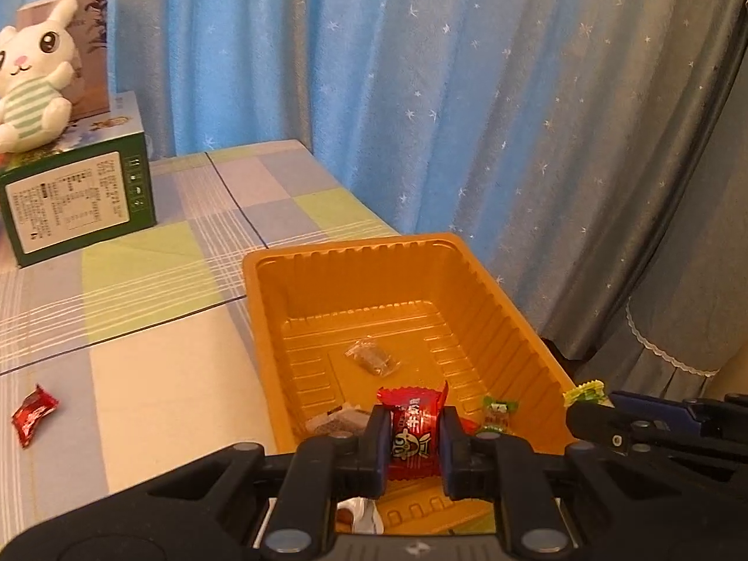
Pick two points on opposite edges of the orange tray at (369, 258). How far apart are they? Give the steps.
Actual size: about 22.2 cm
Edges: (255, 343), (543, 343)
Size in the image = 543 - 255 = 288 px
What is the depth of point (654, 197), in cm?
107.5
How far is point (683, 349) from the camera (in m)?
1.056
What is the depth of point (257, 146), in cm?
70.3
